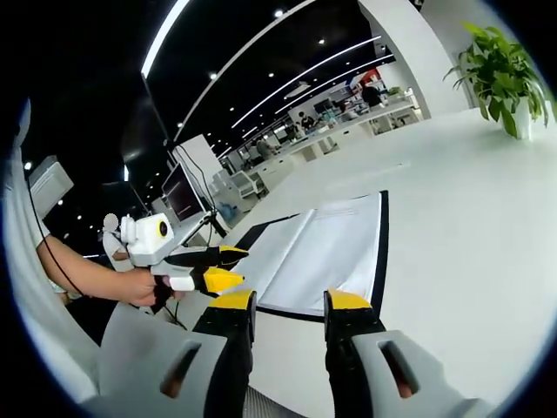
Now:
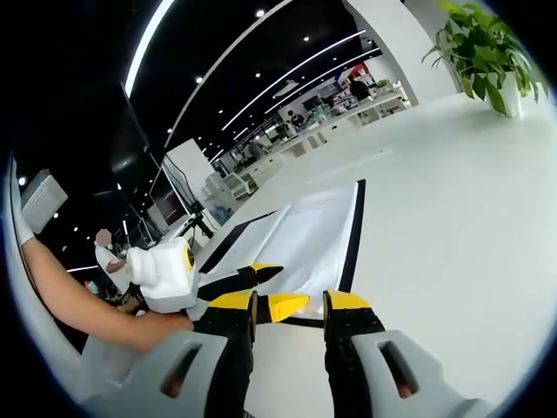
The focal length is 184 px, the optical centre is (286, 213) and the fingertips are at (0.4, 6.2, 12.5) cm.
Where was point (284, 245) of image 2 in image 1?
[312, 249]
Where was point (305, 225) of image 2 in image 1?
[333, 231]
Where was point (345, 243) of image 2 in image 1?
[375, 251]
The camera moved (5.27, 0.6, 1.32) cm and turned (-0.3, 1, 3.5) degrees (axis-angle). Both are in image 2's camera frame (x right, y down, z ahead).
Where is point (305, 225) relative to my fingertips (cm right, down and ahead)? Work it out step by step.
Same point in image 1: (333, 231)
Lens distortion: small
Corrected for the turn = (333, 231) rotated by (0.3, -1, -3.5) degrees = (331, 227)
Disparity in x = 331 - 305 = 26 px
Pixels from centre = 331 - 286 = 45 px
Depth = (focal length * move right - pixels from centre * move ahead) / disparity = (184 * 5.27 - 45 * 1.32) / 26 = (969.68 - 59.4) / 26 = 910.28 / 26 = 35.0 cm
Right of the camera = (x - centre x) * depth / focal length = (305 - 286) * 35.0 / 184 = 3.6 cm
Down from the camera = (y - centre y) * depth / focal length = (225 - 213) * 35.0 / 184 = 2.3 cm
Offset = (right, down, depth) - fingertips = (3.6, 2.3, 35.0) - (0.4, 6.2, 12.5) = (3.2, -3.9, 22.5) cm
Would closing now pinch that exact spot? no
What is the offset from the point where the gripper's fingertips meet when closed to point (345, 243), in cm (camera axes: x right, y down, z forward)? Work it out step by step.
Same point in image 1: (375, 251)
Lens distortion: too large to triangulate
Depth by eye: about 24.0 cm
Right of the camera: about 8.0 cm
Down from the camera: about 4.1 cm
Offset = (right, down, depth) - fingertips = (8.0, 4.1, 24.0) - (0.4, 6.2, 12.5) = (7.6, -2.1, 11.5) cm
Would closing now pinch that exact spot? no
